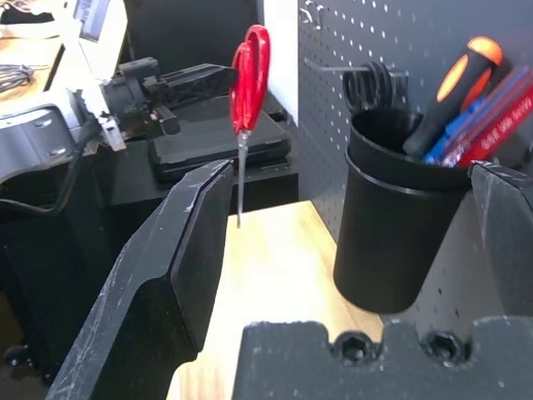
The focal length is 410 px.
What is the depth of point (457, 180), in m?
0.217
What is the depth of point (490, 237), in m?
0.111
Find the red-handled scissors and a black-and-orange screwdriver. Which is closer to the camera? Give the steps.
Red-handled scissors: at (246, 97), depth ~ 32.8 cm
Black-and-orange screwdriver: at (464, 82), depth ~ 24.8 cm
Comparison: 24.8 < 32.8
Closer: black-and-orange screwdriver
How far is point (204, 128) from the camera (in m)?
1.076
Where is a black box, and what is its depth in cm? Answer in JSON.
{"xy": [184, 23], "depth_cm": 137.9}
